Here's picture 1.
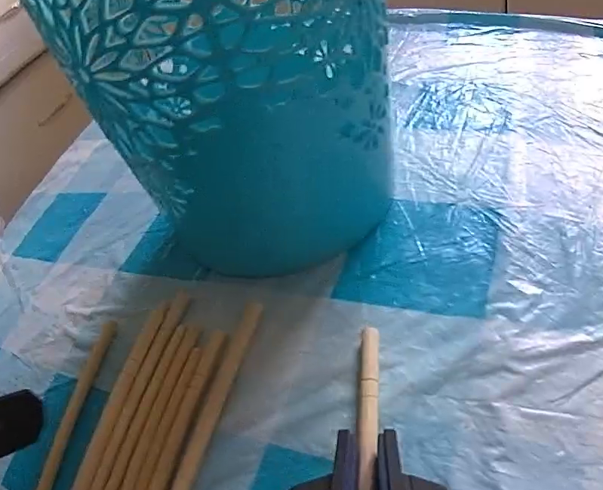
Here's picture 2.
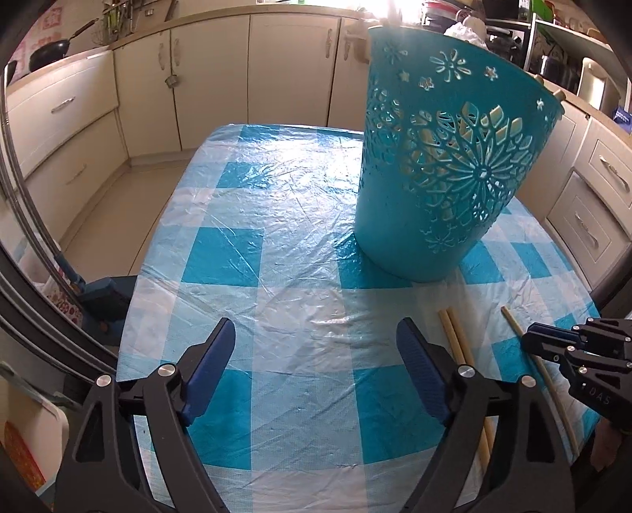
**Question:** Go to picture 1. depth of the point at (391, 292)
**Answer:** 0.160 m

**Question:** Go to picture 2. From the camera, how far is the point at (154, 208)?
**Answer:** 0.845 m

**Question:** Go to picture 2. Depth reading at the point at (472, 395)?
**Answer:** 0.055 m

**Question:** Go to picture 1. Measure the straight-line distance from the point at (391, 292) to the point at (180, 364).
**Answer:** 0.080 m

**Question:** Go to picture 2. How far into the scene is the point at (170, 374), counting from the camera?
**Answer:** 0.063 m

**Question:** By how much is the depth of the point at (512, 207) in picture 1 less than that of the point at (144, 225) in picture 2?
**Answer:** 0.602 m

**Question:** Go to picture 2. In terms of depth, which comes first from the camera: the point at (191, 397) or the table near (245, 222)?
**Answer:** The point at (191, 397)

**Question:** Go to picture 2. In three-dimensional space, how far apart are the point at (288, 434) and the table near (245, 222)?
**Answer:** 0.162 m

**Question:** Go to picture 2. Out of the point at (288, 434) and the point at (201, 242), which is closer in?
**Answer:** The point at (288, 434)

